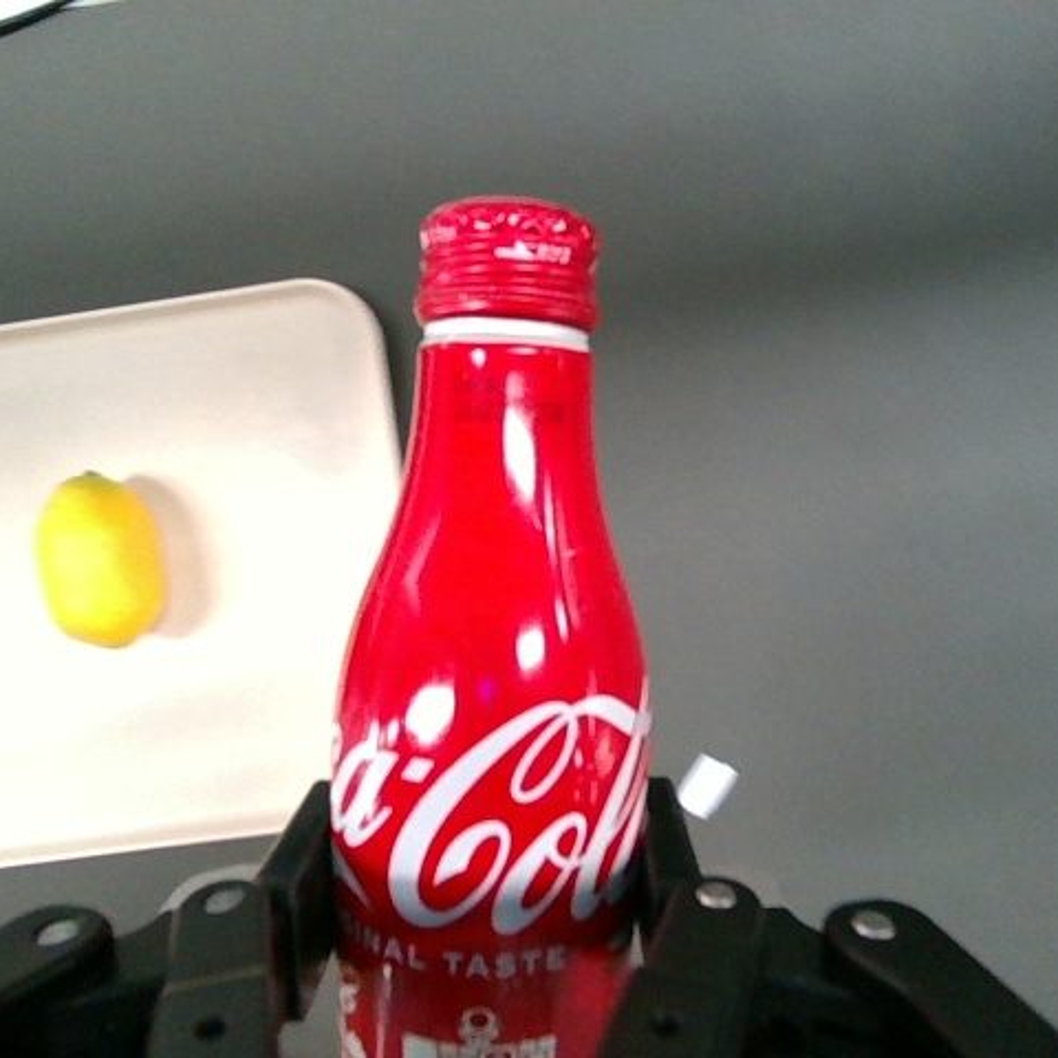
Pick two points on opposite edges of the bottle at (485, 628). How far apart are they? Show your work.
Physical size ≈ 4.1 cm
Opposite edges: (355, 628), (635, 628)
Size in pixels = 635 - 355 = 280 px
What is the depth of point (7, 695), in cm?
42.3
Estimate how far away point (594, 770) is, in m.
0.12
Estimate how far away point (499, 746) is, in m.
0.11
